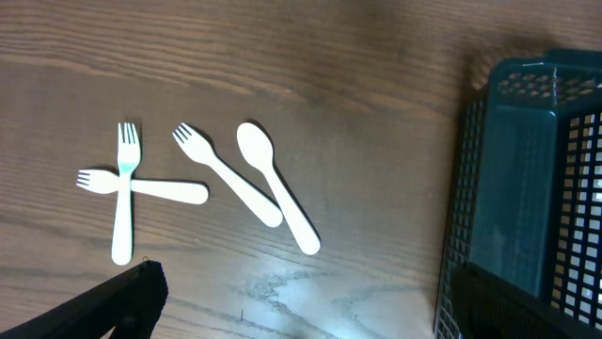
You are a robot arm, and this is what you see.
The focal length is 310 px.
### Check whether the dark container @ (527,188) lies right of the TCP. Answer yes or no.
Yes

### Guess how far the dark container @ (527,188) is from the lens. I need it in millimetres.
323

### Estimate the straight-line distance from the gripper tips to the spoon @ (292,212). I need it in millimetres.
244

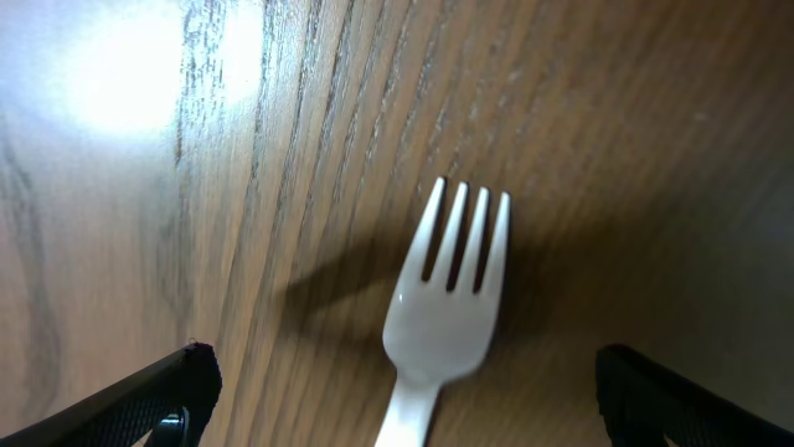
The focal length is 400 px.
### Check whether the white fork @ (443,309) lies right of the TCP. Answer yes or no.
Yes

### Guess how far the white fork @ (443,309) is from the lens. I need it in millimetres.
103

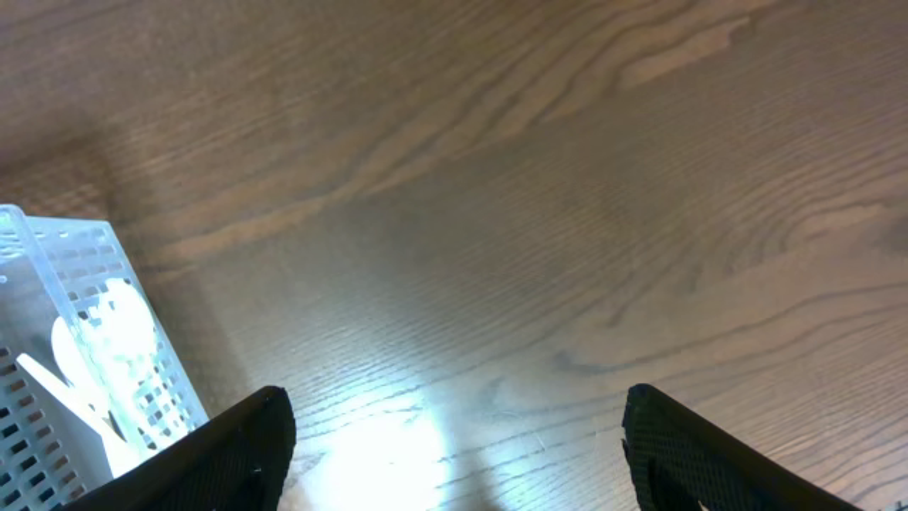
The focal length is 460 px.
### Check whether the white basket @ (71,284) lies right of the TCP. Answer yes or no.
No

### Guess how far the white basket @ (71,284) is from the lens. I need it in millimetres.
283

